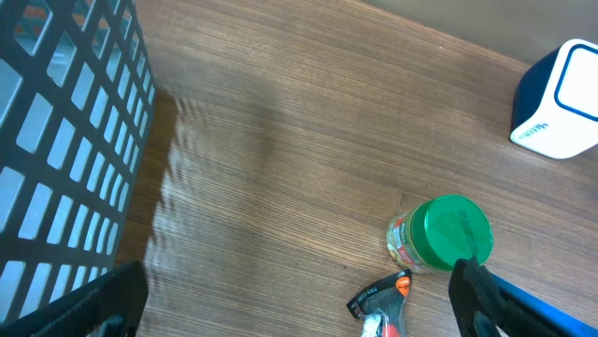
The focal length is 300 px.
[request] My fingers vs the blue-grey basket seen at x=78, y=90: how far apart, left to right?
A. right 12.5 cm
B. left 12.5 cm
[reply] B
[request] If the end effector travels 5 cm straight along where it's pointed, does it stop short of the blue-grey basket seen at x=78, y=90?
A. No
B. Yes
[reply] B
